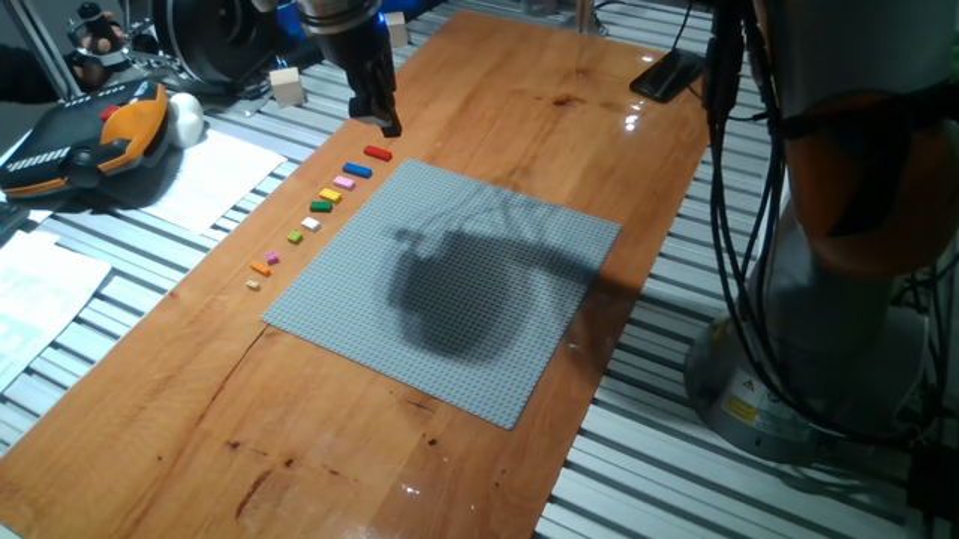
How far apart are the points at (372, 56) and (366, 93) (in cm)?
5.2
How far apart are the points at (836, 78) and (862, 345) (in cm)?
29.9
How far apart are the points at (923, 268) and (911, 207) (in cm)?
5.3
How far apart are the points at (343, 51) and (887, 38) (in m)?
0.489
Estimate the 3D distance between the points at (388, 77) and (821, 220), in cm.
49.2
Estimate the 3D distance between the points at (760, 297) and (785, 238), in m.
0.140
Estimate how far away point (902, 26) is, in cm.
44.5
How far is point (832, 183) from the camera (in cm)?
49.6
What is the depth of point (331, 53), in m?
0.718
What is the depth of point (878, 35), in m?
0.450
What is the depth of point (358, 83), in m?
0.743
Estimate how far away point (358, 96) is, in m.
0.744
